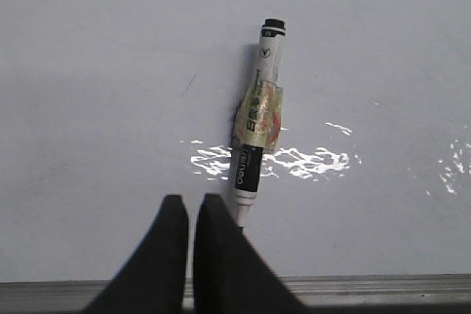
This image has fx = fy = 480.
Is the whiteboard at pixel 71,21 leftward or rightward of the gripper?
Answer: left
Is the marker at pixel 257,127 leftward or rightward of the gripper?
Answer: right
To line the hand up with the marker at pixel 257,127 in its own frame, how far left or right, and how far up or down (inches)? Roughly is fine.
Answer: 2 in right / 2 in down
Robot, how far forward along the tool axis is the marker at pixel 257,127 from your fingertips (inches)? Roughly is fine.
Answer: 7 in
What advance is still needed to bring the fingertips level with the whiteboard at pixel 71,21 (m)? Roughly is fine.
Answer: 0.22 m
